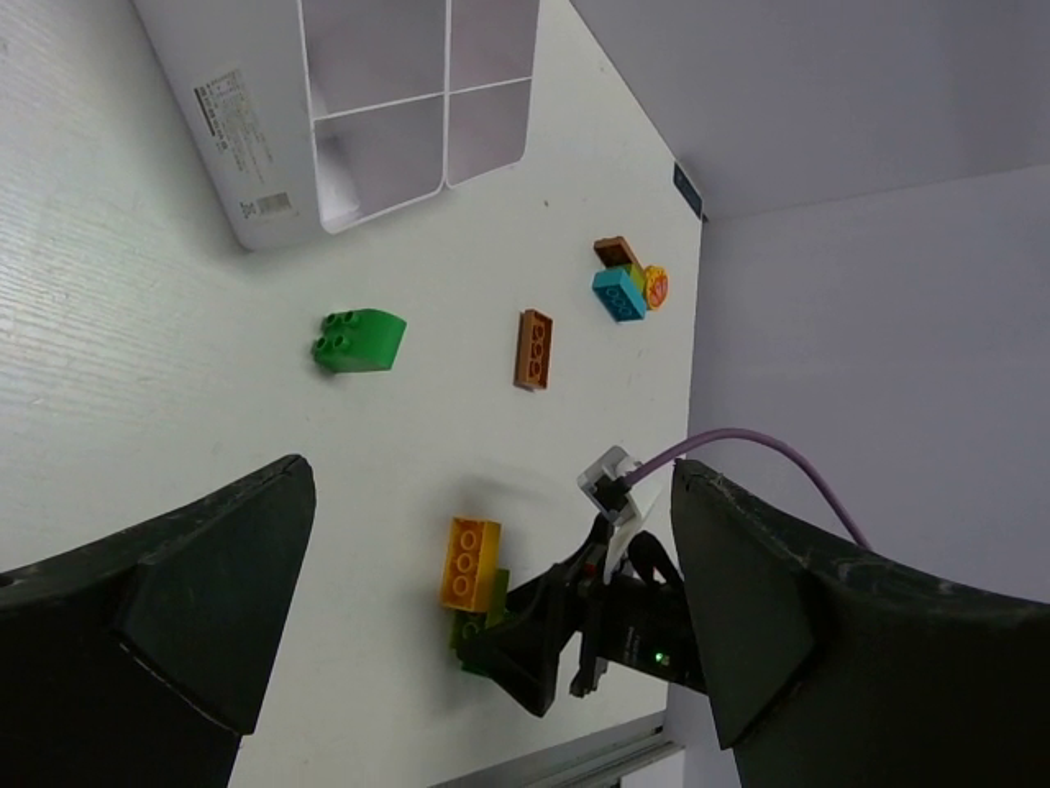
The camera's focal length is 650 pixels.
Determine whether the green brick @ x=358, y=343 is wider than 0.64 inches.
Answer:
yep
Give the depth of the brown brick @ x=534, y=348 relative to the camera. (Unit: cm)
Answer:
I'd estimate 54.9 centimetres.
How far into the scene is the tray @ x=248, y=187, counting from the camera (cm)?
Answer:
The depth is 31.4 centimetres.
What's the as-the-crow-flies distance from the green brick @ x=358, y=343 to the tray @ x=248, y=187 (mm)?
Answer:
Best guess: 99 millimetres.
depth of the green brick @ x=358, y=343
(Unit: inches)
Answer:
I'd say 14.4 inches.
